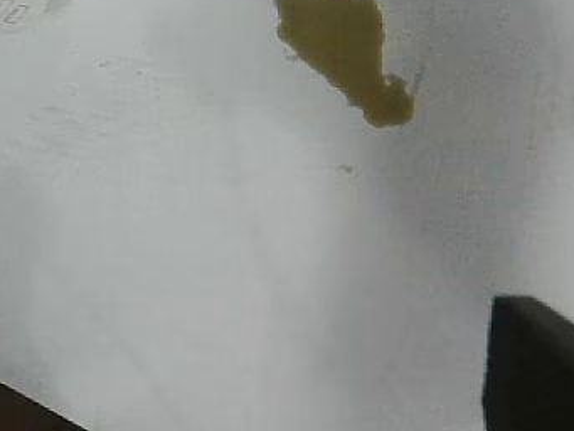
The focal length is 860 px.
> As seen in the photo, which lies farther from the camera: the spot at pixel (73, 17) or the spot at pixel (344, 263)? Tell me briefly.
The spot at pixel (73, 17), it's more distant.
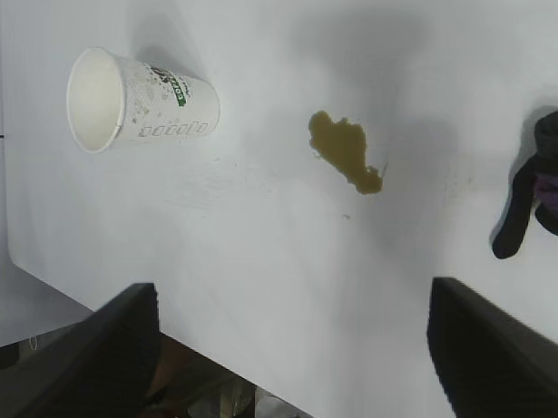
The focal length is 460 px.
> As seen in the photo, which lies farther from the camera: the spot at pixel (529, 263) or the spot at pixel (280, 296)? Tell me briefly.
The spot at pixel (280, 296), it's more distant.
